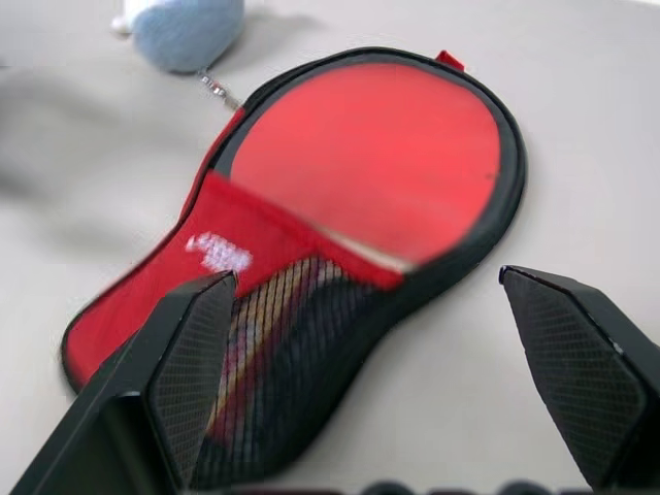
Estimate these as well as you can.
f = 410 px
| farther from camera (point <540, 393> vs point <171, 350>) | point <540, 393> |
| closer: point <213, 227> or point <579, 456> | point <579, 456> |
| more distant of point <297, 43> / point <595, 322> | point <297, 43> |
